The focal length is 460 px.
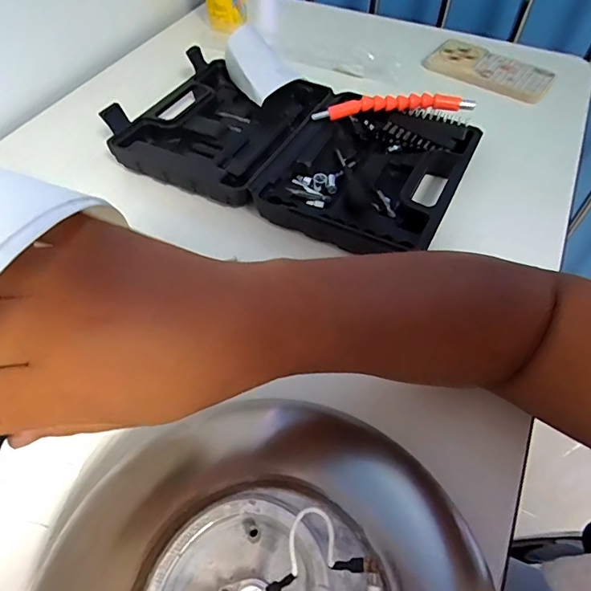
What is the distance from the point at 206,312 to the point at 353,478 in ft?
0.466

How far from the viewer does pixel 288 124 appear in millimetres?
521

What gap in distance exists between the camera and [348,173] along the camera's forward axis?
1.467 feet

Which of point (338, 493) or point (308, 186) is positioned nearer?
point (338, 493)

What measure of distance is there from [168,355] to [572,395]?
227 millimetres

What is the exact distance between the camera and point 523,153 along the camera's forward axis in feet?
2.492

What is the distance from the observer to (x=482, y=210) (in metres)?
0.921

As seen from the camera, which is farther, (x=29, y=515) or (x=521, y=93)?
(x=521, y=93)

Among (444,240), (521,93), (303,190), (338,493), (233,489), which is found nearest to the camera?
(233,489)

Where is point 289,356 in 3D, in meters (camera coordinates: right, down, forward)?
(-0.003, 0.025, 0.190)

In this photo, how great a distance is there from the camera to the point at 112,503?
0.251 meters

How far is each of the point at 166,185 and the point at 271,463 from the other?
12.78 inches

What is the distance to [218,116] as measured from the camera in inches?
21.02

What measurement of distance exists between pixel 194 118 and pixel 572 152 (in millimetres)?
649

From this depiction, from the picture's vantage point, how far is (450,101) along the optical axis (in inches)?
19.16

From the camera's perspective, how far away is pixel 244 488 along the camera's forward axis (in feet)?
0.735

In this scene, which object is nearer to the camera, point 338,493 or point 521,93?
point 338,493

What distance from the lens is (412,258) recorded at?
259 millimetres

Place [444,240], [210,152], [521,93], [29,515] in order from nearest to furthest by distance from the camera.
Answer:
1. [29,515]
2. [210,152]
3. [521,93]
4. [444,240]

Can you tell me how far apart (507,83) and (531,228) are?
0.481 metres

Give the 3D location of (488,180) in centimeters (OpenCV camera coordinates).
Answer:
(35.0, -20.9, 82.8)

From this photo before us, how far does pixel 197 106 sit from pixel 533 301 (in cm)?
42.2

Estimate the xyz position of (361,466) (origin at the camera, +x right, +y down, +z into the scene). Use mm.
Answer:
(37, 96, 255)
